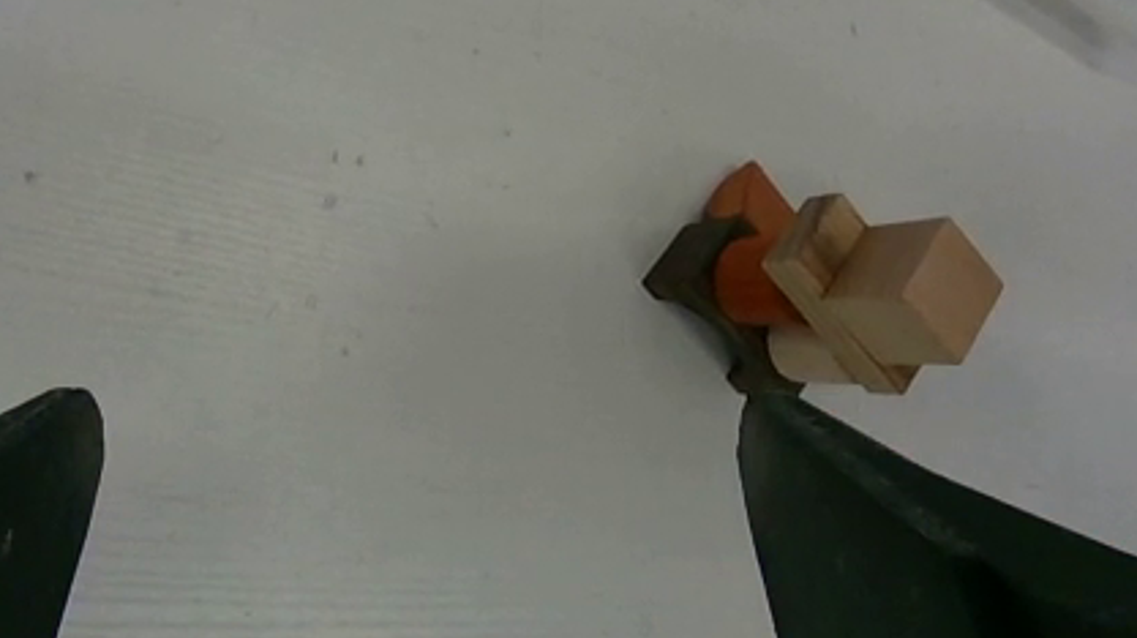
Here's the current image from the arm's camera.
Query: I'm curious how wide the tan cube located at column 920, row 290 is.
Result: about 1.7 inches
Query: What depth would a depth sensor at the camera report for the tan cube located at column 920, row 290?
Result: about 11.4 inches
